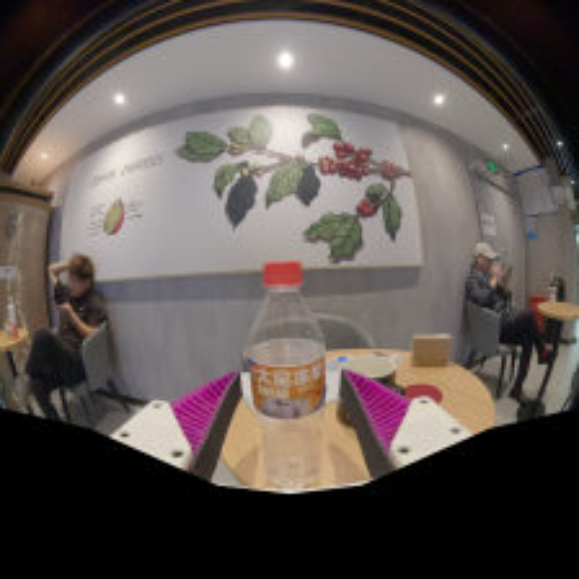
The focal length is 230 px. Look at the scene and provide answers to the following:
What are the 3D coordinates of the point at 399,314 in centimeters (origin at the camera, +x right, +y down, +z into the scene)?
(77.2, 18.1, 145.6)

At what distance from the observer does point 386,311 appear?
4.733 ft

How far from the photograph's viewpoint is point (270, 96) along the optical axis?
1.26 m

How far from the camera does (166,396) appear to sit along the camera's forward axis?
4.419ft

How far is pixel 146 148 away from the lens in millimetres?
1160

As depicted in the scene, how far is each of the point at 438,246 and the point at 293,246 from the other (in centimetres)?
114.2

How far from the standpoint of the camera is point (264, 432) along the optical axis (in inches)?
6.95

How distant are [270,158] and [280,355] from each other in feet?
4.62

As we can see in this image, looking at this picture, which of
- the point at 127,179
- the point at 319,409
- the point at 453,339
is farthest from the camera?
the point at 453,339

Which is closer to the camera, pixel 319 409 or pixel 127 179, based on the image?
pixel 319 409

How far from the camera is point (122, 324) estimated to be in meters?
1.28

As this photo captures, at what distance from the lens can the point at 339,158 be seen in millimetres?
1305

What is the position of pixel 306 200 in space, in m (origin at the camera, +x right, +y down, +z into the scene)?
(0.101, -0.535, 1.304)

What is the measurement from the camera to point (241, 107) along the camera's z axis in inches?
48.71

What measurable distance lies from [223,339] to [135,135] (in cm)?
176.1

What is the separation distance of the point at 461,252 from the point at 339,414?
6.171 ft

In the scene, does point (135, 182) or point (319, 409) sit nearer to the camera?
point (319, 409)

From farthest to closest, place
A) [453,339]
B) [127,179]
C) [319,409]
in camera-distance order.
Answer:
[453,339] → [127,179] → [319,409]

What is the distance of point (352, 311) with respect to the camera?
1417mm

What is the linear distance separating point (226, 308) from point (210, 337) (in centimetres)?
21.5

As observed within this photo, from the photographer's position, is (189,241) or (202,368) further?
(202,368)

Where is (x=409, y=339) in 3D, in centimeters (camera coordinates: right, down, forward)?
(89.1, 38.3, 148.2)

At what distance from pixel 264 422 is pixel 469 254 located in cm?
212.9
